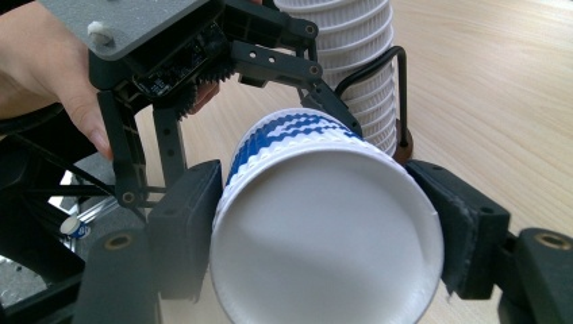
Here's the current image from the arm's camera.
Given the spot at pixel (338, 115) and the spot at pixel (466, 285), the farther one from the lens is the spot at pixel (338, 115).
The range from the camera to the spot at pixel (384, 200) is 7.7cm.
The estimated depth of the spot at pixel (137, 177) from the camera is 13.7cm.
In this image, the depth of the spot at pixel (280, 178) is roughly 7.6cm.
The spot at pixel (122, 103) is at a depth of 13.6cm.
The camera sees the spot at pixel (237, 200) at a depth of 7.6cm.
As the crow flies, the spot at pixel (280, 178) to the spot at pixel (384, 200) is 2.8cm.
